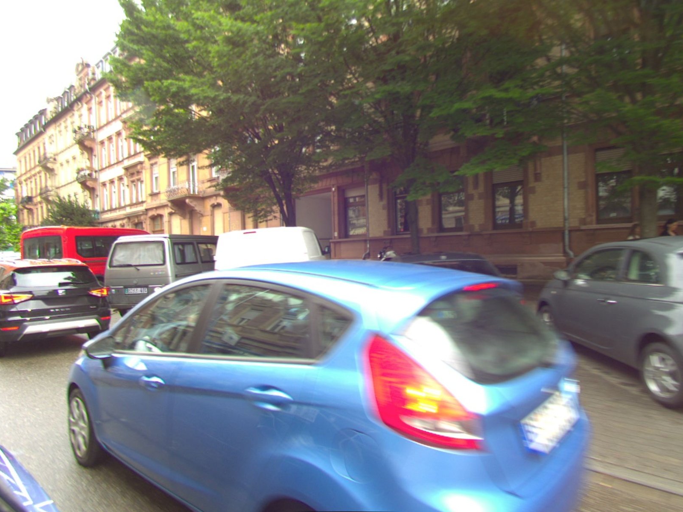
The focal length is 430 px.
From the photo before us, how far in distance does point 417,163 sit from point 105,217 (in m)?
36.0

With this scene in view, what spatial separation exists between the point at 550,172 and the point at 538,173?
1.12ft

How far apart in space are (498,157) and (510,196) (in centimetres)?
1126

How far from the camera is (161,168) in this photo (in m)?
29.9

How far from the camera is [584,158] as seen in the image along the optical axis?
39.0 feet

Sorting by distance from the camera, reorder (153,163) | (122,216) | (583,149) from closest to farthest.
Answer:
(583,149) < (153,163) < (122,216)

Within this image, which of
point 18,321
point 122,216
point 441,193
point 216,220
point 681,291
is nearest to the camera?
point 681,291

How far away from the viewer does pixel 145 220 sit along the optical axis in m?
31.9

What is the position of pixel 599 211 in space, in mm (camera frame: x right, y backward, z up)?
(7316, -11963, 1223)

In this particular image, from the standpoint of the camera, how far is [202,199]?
26186 millimetres

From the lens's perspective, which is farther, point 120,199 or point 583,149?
point 120,199

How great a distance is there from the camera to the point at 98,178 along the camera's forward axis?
3848 cm

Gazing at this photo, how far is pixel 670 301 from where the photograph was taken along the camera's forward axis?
3.81m

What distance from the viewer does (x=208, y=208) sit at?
25.8 m

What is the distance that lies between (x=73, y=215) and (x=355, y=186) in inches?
1147

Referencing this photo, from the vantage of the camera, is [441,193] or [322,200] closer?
[441,193]

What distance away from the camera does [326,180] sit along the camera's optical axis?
18797 millimetres

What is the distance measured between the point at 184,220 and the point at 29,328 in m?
22.3

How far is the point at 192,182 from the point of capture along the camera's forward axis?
27.9 metres

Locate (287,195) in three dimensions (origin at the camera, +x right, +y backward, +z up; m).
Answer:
(-1.89, -15.03, 2.08)

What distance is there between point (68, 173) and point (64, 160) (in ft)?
4.76

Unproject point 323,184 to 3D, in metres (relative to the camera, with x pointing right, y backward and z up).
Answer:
(-0.76, -18.89, 3.08)

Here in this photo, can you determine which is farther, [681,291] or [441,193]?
[441,193]
